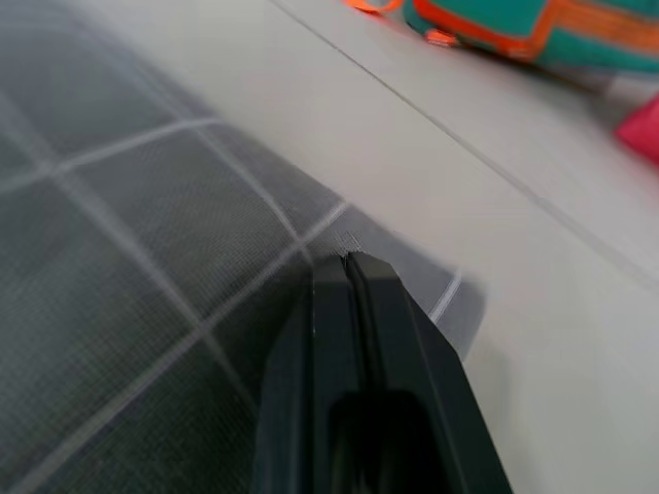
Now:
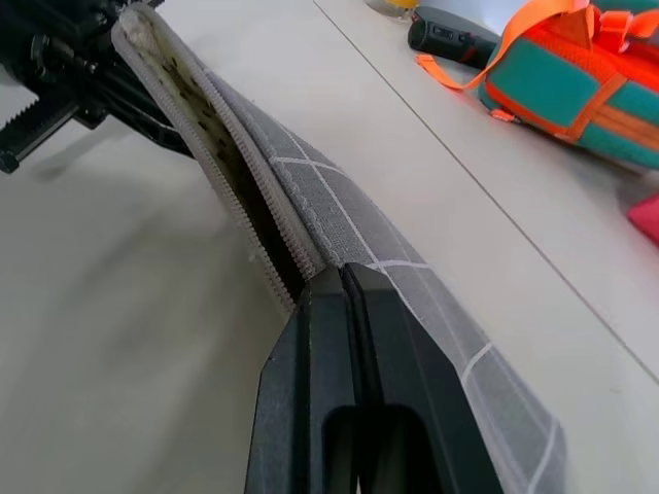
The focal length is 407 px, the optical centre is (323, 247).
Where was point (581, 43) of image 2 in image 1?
out of view
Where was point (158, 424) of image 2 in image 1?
out of view
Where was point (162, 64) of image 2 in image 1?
out of view
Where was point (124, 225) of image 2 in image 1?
out of view
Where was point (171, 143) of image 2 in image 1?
out of view
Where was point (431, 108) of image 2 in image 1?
[354, 37]
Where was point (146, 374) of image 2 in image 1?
out of view
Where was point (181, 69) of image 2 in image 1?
out of view
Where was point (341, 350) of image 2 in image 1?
on the gripper
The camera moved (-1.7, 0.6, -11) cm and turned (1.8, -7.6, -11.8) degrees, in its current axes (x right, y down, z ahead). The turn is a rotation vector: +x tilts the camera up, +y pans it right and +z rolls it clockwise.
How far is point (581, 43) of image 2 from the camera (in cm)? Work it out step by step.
Match in image 1: out of view, so can't triangulate
Estimated depth ~ 37.2 cm
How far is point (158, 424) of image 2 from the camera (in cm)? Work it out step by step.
Match in image 1: out of view, so can't triangulate
Estimated depth ~ 13.9 cm
